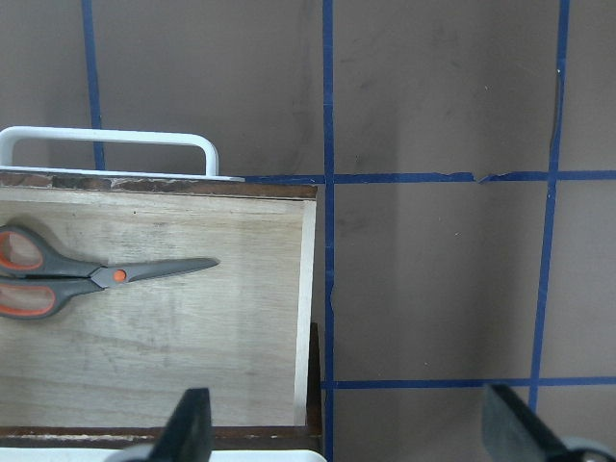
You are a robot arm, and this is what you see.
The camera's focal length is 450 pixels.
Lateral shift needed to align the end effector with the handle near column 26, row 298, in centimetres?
left: 23.5 cm
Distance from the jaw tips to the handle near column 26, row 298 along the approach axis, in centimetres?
18.9 cm
